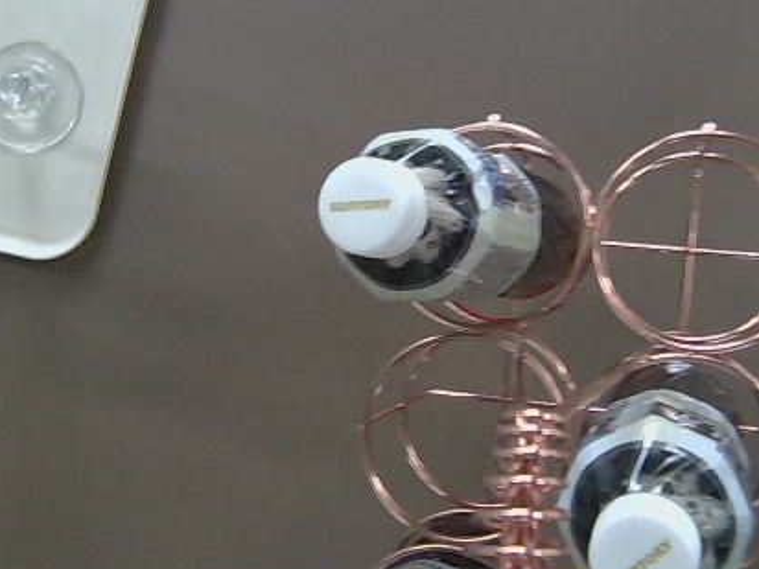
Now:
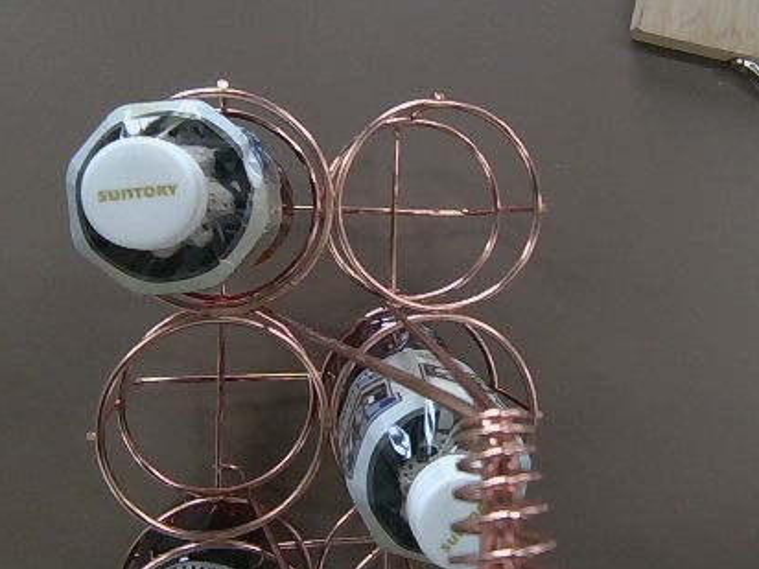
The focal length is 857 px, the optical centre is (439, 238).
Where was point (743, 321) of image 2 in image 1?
out of view
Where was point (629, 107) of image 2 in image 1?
out of view
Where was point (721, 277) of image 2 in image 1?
out of view
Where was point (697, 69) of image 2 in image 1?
out of view
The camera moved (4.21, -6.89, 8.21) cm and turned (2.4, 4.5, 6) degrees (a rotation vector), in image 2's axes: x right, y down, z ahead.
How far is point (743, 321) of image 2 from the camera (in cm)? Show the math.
Same point in image 1: out of view, so can't triangulate
Depth ≈ 49.6 cm
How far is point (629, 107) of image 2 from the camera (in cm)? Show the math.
Same point in image 1: out of view, so can't triangulate
Depth ≈ 50.7 cm
